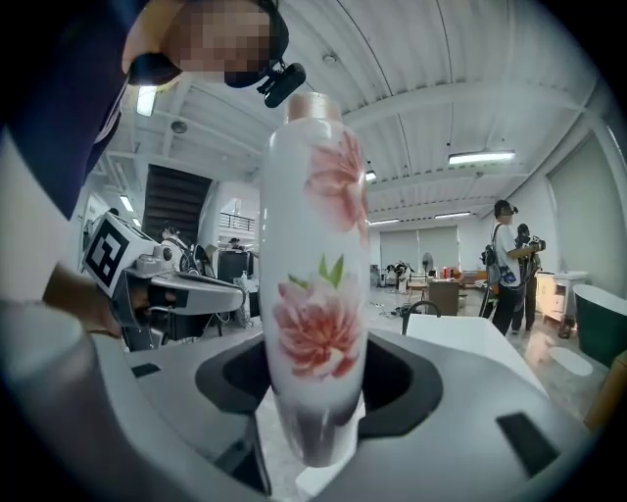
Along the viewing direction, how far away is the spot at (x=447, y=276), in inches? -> 92.5 in.
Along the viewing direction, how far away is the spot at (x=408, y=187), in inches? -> 128.5 in.
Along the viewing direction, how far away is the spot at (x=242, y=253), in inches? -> 119.7 in.
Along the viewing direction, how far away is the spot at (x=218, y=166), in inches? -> 89.7 in.
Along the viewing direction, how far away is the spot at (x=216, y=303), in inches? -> 5.9 in.
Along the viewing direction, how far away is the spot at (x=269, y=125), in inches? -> 66.5 in.
